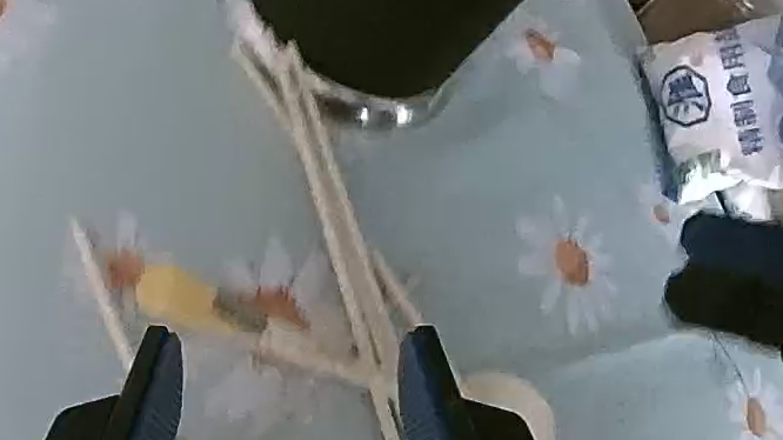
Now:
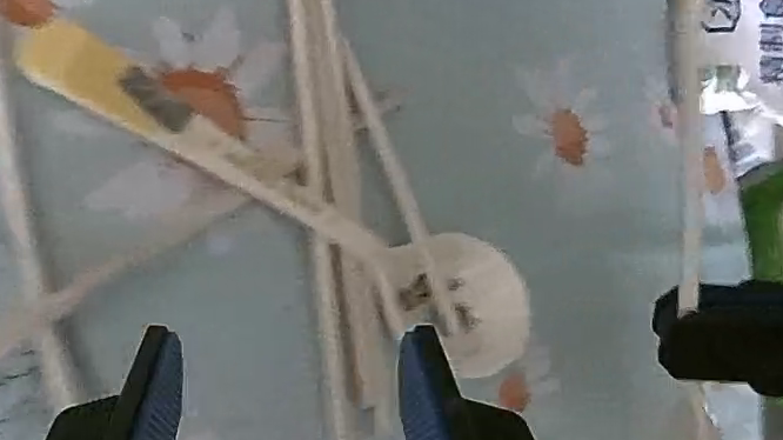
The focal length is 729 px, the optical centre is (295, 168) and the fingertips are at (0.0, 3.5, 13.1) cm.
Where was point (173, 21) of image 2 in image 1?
[238, 258]
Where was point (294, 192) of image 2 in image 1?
[353, 364]
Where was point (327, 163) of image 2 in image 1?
[372, 335]
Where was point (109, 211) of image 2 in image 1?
[222, 412]
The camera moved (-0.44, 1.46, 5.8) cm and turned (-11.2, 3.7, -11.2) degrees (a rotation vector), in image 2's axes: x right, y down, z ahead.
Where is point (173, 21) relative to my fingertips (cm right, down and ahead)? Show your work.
In image 1: (238, 258)
Lens distortion: small
Without the rotation = (238, 258) rotated by (11.2, -3.7, 11.2) degrees = (188, 98)
Disparity in y = 98 - 21 = 77 px
Pixels from centre = 98 - 168 = -70 px
Depth = (focal length * move down - pixels from centre * move ahead) / disparity = (729 * 1.46 - (-70) * 5.8) / 77 = (1064.34 - (-406)) / 77 = 1470.34 / 77 = 19.1 cm
Right of the camera = (x - centre x) * depth / focal length = (173 - 295) * 19.1 / 729 = -3.2 cm
Down from the camera = (y - centre y) * depth / focal length = (21 - 168) * 19.1 / 729 = -3.9 cm
From the fingertips = (right, down, depth) - fingertips = (-3.2, -3.9, 19.1) - (0.0, 3.5, 13.1) = (-3.2, -7.4, 6.0) cm
Between the fingers? no
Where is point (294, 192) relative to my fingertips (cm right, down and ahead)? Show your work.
In image 1: (353, 364)
Lens distortion: too large to triangulate
Depth by eye ≈ 18.9 cm
Right of the camera = (x - centre x) * depth / focal length = (294 - 295) * 18.9 / 729 = 0.0 cm
Down from the camera = (y - centre y) * depth / focal length = (192 - 168) * 18.9 / 729 = 0.6 cm
From the fingertips = (right, down, depth) - fingertips = (0.0, 0.6, 18.9) - (0.0, 3.5, 13.1) = (0.0, -2.9, 5.8) cm
Between the fingers? no
